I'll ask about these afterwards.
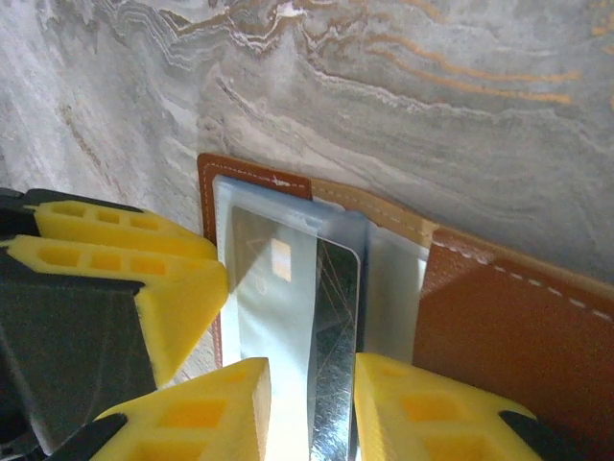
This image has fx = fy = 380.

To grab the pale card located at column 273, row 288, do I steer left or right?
left
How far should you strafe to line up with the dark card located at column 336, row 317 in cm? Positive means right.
0.6
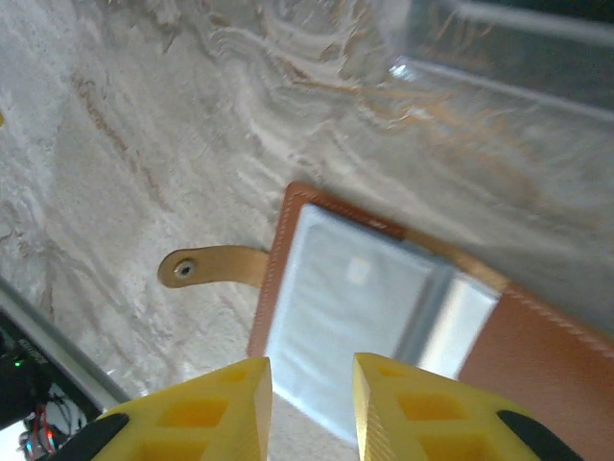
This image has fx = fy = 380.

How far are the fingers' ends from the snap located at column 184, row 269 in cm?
10.2
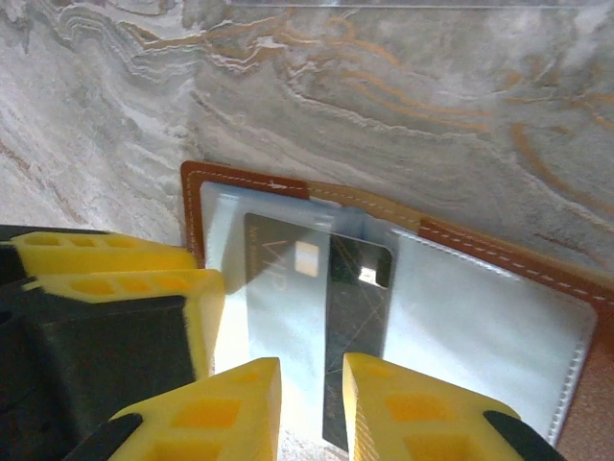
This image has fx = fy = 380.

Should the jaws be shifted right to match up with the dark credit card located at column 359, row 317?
yes
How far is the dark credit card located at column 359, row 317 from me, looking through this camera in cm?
12.2
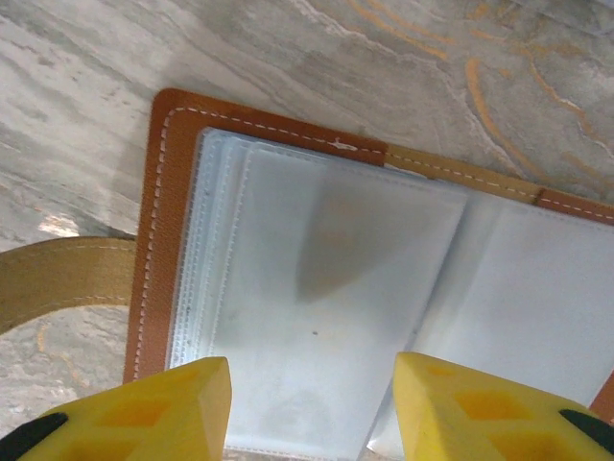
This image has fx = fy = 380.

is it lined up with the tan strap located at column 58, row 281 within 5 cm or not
no
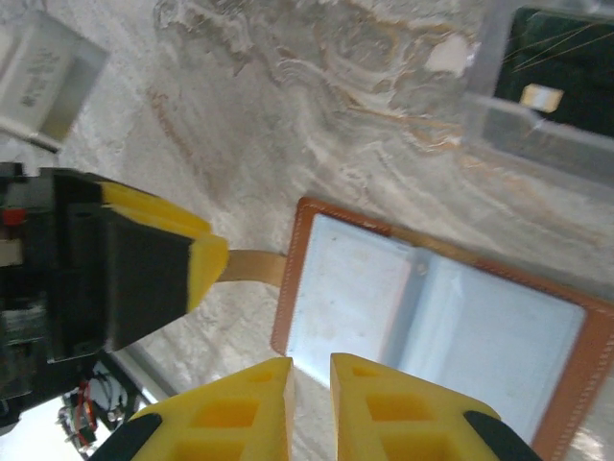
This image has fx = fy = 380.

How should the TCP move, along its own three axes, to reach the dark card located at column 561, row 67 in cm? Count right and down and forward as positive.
8.0, -6.9, 5.9
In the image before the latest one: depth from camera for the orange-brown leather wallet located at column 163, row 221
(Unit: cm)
9.6
